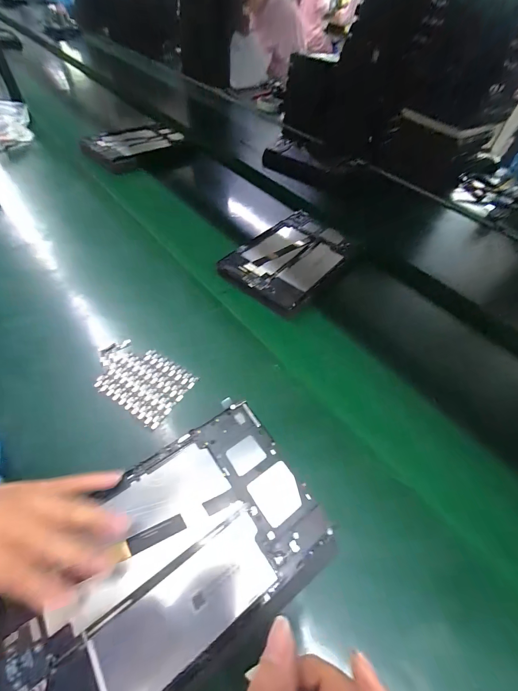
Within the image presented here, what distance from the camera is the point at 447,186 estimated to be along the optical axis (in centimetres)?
83.0

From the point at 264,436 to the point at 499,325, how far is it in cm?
46.2

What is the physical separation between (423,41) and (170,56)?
1.269 meters

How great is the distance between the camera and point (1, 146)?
66.2 centimetres

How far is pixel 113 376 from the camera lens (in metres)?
0.349

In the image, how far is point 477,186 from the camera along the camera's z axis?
0.717m

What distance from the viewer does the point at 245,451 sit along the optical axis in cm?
28.6

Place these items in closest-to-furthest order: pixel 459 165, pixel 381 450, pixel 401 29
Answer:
pixel 381 450 → pixel 401 29 → pixel 459 165

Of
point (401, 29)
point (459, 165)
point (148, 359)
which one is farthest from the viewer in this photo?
point (459, 165)

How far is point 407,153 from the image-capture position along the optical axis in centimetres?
73.6

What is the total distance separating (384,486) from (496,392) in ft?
1.080

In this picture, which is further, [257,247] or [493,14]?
[493,14]

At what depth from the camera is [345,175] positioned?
0.777 metres

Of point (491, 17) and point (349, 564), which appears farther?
point (491, 17)

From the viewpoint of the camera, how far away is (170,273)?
479 millimetres

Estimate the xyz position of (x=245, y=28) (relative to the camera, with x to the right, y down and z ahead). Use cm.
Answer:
(-4.6, -110.8, 101.9)

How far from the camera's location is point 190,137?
784 mm

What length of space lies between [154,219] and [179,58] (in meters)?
1.405

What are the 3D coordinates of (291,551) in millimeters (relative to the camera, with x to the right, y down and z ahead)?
(26, 169, 240)

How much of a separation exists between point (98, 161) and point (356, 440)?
0.796m

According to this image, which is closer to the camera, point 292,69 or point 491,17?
point 491,17

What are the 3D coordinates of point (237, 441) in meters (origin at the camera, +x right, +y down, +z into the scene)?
(-0.021, 0.096, 0.289)

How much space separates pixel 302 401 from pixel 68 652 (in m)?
0.276
